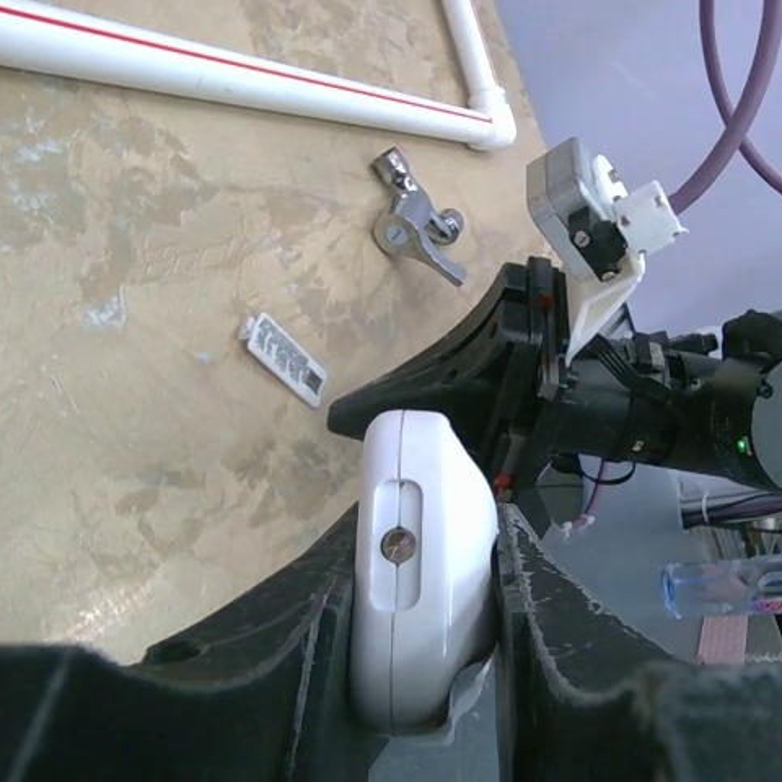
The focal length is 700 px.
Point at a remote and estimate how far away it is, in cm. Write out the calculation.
Pixel: (422, 603)
Edge pixels: (417, 734), (434, 415)
Size in pixels = sqrt((434 - 417)^2 + (734 - 415)^2) = 319 px
Real size: about 4.9 cm
Depth = focal length * real size / size in pixels = 700 * 4.9 / 319 = 10.8 cm
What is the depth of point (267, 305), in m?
0.36
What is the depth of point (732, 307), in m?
0.79
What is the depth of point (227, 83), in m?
0.34
